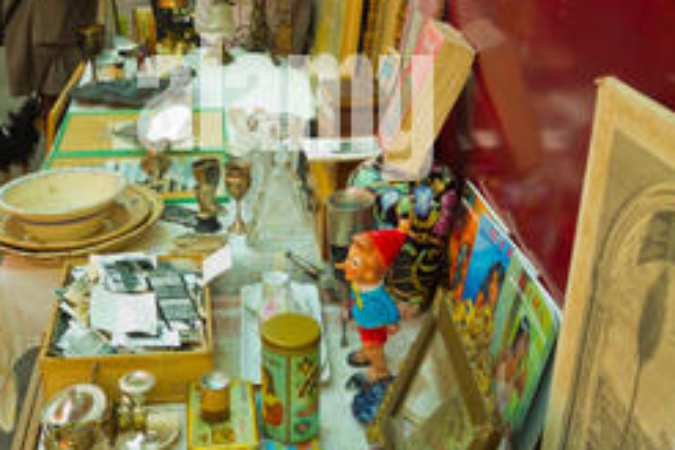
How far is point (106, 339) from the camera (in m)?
1.493
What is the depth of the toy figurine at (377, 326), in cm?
144.6
